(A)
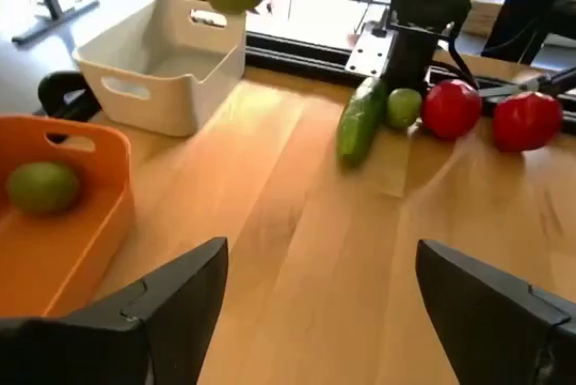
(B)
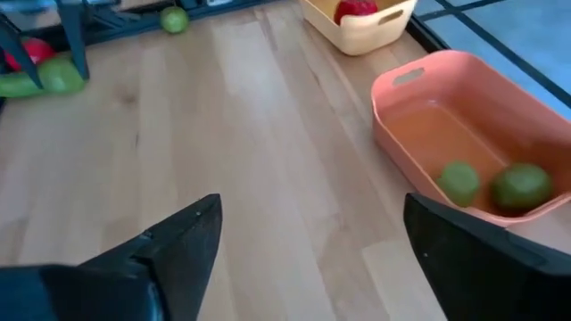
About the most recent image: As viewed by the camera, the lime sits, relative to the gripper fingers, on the right.
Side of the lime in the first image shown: left.
